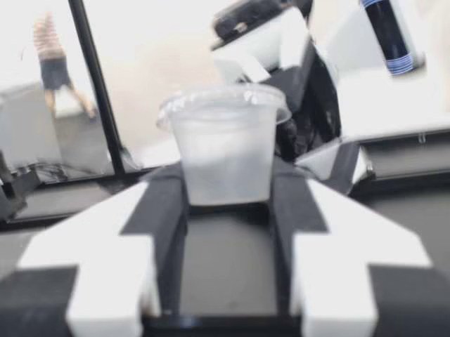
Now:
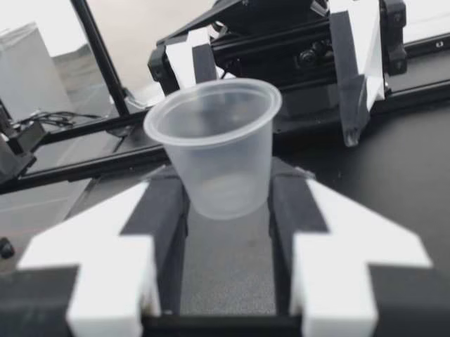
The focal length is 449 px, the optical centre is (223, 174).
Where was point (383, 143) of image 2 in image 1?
hidden
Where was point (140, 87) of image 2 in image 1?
[140, 148]
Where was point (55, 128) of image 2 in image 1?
[50, 179]
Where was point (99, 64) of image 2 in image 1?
[103, 123]
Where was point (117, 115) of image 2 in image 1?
[113, 173]
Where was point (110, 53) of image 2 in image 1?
[115, 114]
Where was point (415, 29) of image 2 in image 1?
[400, 125]
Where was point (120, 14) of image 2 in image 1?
[130, 80]
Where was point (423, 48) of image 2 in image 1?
[407, 141]
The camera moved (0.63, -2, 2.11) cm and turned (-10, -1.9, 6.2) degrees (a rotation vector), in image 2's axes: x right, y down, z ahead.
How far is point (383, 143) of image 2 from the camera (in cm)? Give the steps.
Same point in image 1: hidden, so can't triangulate
Depth ~ 50.2 cm
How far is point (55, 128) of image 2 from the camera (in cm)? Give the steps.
Same point in image 1: (50, 179)
Lens distortion: small
Corrected for the turn = (50, 179) rotated by (10, 1.9, -6.2) degrees = (63, 119)
Disparity in y = 119 - 128 = -9 px, too small to triangulate
Depth ~ 87.6 cm
